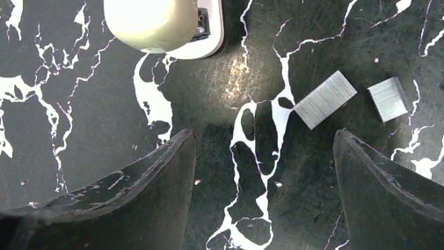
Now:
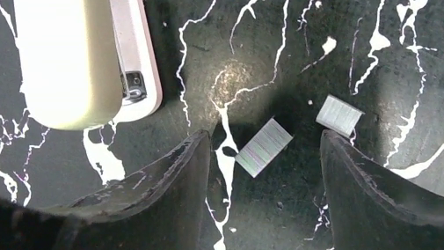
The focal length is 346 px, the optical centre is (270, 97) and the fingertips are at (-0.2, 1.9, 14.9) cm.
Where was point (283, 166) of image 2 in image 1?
[340, 123]
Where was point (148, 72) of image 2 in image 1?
[213, 11]
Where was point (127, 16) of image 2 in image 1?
out of view
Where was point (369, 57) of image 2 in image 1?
[443, 20]
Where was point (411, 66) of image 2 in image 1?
out of view
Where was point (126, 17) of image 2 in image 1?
out of view
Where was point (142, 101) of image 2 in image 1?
[204, 40]
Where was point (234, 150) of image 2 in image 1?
[290, 102]
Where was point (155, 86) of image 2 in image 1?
[219, 26]
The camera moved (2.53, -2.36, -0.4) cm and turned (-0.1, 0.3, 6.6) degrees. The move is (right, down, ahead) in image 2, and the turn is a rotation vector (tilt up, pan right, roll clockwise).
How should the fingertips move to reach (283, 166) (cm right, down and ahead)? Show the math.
Same point in image 1: (340, 123)
Lens distortion: small
Corrected for the turn = (340, 123) rotated by (0.1, -0.3, -6.6) degrees = (341, 114)
Shift in x = 341 - 283 = 58 px
Pixels from centre = 341 - 270 = 71 px
Depth = (focal length * move right - pixels from centre * move ahead) / shift = (346 * 2.53 - 71 * (-0.4)) / 58 = (875.38 - (-28.4)) / 58 = 903.78 / 58 = 15.6 cm
Right of the camera = (x - centre x) * depth / focal length = (283 - 270) * 15.6 / 346 = 0.6 cm
Down from the camera = (y - centre y) * depth / focal length = (166 - 97) * 15.6 / 346 = 3.1 cm
From the fingertips = (right, down, depth) - fingertips = (0.6, 3.1, 15.6) - (-0.2, 1.9, 14.9) = (0.8, 1.2, 0.7) cm
Is that point where the fingertips would close? maybe
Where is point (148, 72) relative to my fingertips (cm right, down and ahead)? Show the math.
Same point in image 1: (213, 11)
Lens distortion: small
Corrected for the turn = (213, 11) rotated by (0.1, -0.3, -6.6) degrees = (202, 18)
Shift in x = 202 - 148 = 54 px
Pixels from centre = 202 - 270 = -68 px
Depth = (focal length * move right - pixels from centre * move ahead) / shift = (346 * 2.53 - (-68) * (-0.4)) / 54 = (875.38 - 27.2) / 54 = 848.18 / 54 = 15.7 cm
Right of the camera = (x - centre x) * depth / focal length = (148 - 270) * 15.7 / 346 = -5.5 cm
Down from the camera = (y - centre y) * depth / focal length = (72 - 97) * 15.7 / 346 = -1.1 cm
From the fingertips = (right, down, depth) - fingertips = (-5.5, -1.1, 15.7) - (-0.2, 1.9, 14.9) = (-5.3, -3.0, 0.8) cm
Is that point where the fingertips would close? no
